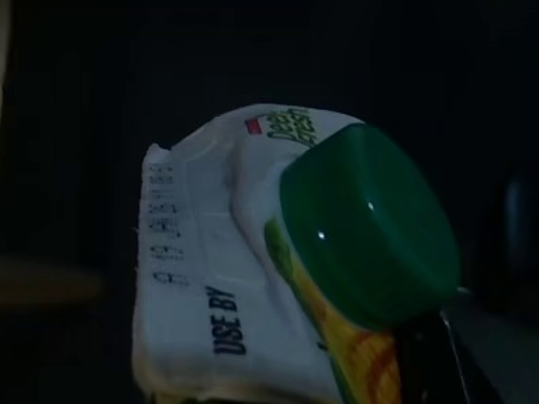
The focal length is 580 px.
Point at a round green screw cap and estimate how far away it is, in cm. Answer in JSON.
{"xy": [369, 221], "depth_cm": 6.8}
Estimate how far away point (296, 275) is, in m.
0.072
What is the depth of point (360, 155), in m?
0.072
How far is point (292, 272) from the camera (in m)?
0.072
